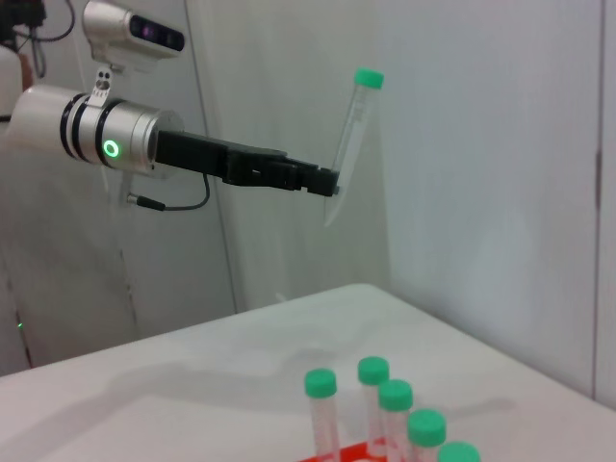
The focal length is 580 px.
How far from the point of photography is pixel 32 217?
5.598 feet

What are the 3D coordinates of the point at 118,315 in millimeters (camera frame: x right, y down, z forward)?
(-624, 263, 1868)

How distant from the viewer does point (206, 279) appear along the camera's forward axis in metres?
1.917

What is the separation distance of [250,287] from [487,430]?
1289 mm

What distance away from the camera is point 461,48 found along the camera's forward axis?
66.3 centimetres

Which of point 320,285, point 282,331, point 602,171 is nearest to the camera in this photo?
point 602,171

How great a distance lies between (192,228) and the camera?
6.062ft

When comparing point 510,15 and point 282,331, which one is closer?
point 510,15

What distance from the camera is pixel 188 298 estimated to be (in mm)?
1915

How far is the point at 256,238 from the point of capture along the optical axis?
5.363ft

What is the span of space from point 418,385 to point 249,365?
0.207 metres

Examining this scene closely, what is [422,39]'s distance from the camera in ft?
2.373

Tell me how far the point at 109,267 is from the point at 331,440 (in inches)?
60.50

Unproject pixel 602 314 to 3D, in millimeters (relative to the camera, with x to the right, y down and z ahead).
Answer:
(269, 76, 552)

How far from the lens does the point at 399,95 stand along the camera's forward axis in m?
0.792

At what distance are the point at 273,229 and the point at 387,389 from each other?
1125 mm

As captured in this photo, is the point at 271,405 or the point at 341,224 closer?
the point at 271,405

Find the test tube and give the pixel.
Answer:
(351, 135)
